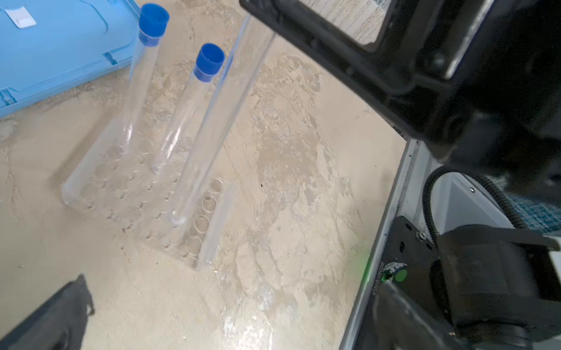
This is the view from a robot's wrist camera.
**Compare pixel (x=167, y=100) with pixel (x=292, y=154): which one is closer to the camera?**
pixel (x=167, y=100)

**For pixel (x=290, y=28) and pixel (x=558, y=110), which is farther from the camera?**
pixel (x=290, y=28)

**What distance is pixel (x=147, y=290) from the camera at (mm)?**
247

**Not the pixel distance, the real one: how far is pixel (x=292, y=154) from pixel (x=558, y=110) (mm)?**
319

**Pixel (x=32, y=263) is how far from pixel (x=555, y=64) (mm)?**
299

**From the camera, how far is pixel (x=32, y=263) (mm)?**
208

